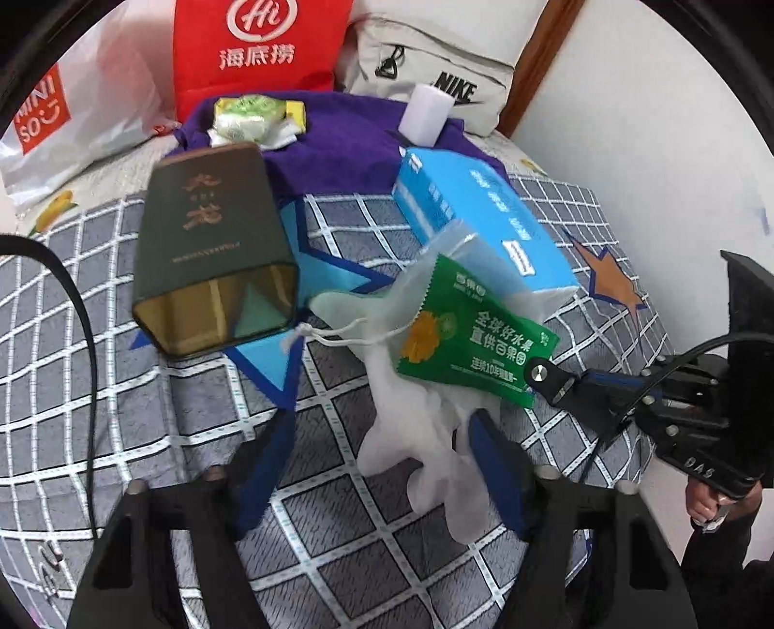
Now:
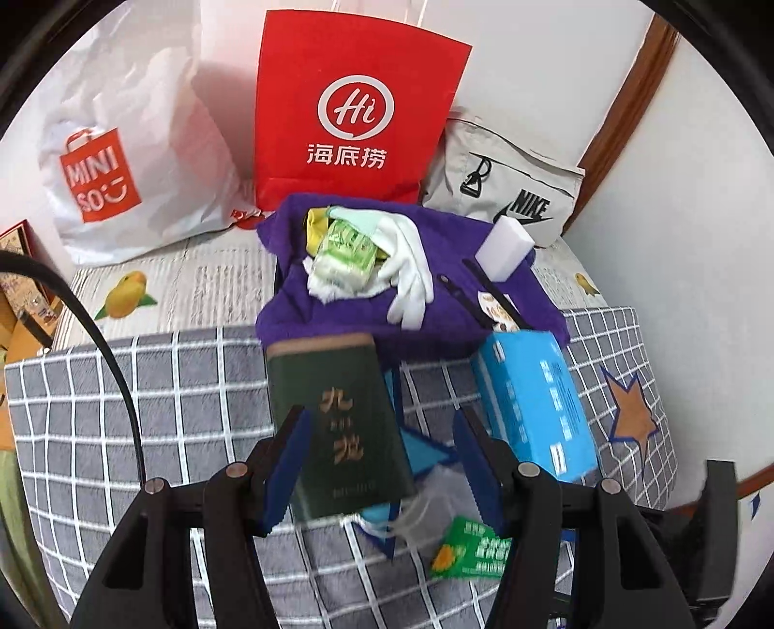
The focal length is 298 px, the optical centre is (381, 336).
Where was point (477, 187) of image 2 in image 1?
[392, 70]
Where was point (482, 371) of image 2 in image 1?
[404, 197]
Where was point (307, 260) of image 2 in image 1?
[212, 129]
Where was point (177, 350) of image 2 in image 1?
[83, 221]
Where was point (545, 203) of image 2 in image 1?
[472, 87]
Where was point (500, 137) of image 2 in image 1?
[412, 27]
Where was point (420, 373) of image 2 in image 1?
[330, 204]
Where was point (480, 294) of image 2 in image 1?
[401, 147]
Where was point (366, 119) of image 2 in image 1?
[272, 21]
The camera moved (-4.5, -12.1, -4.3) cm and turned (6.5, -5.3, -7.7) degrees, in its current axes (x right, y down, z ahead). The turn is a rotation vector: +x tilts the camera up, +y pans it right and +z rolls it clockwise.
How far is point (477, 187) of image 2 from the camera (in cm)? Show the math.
Same point in image 1: (392, 70)
Lens distortion: too large to triangulate
Depth ≈ 38.1 cm
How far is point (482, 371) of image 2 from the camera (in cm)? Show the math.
Same point in image 1: (404, 197)
Lens distortion: too large to triangulate
Depth ≈ 28.6 cm
